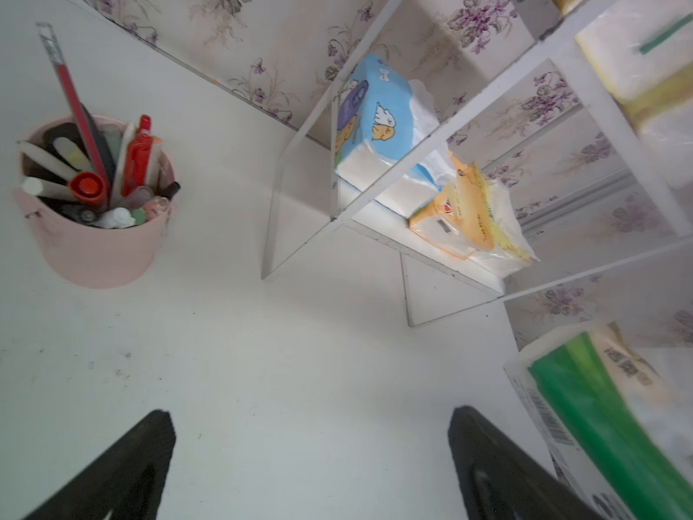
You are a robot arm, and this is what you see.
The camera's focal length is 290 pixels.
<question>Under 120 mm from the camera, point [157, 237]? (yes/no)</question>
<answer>no</answer>
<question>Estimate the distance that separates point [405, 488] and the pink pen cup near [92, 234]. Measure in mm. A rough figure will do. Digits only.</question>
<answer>444</answer>
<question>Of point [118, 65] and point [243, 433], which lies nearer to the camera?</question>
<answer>point [243, 433]</answer>
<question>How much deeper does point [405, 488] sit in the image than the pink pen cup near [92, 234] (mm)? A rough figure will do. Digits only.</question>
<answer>222</answer>
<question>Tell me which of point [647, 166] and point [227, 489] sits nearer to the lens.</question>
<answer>point [647, 166]</answer>
